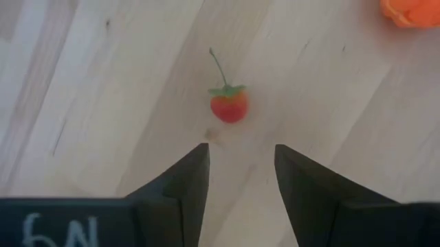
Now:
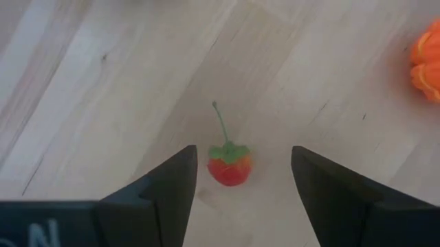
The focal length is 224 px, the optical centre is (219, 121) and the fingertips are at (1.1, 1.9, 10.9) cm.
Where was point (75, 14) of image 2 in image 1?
out of view
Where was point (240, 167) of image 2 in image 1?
[239, 103]
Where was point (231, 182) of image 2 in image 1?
[232, 118]
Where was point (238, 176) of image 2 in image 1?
[239, 112]
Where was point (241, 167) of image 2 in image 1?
[240, 103]
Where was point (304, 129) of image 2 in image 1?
[291, 66]
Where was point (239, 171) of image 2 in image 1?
[239, 106]
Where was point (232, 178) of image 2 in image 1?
[233, 115]
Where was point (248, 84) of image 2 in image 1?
[238, 32]
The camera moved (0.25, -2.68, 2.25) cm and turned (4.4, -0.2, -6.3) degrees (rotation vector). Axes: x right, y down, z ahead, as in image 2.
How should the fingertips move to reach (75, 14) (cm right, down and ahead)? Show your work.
In image 1: out of view, so can't triangulate
Depth by eye ≈ 16.1 cm
Right of the camera ≈ -10.5 cm
Down from the camera ≈ -7.8 cm
Offset = (right, down, depth) - fingertips = (-10.5, -7.8, 16.1) - (1.1, 1.9, 10.9) = (-11.6, -9.7, 5.2) cm
Between the fingers? no
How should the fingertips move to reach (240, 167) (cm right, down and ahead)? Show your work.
In image 1: (239, 103)
Lens distortion: small
With the camera's turn undone = (239, 103) rotated by (-4.4, 0.2, 6.3) degrees = (241, 123)
Shift in y = 123 - 167 = -44 px
Pixels from centre = 123 - 121 = 2 px
Depth = (focal length × move down - pixels from centre × move ahead) / shift = (224 × (-2.68) - 2 × 2.25) / (-44) = (-600.32 - 4.5) / (-44) = -604.82 / (-44) = 13.7 cm
Right of the camera = (x - centre x) × depth / focal length = (240 - 219) × 13.7 / 224 = 1.3 cm
Down from the camera = (y - centre y) × depth / focal length = (167 - 121) × 13.7 / 224 = 2.8 cm
Offset = (right, down, depth) - fingertips = (1.3, 2.8, 13.7) - (1.1, 1.9, 10.9) = (0.2, 0.9, 2.8) cm
Between the fingers? no
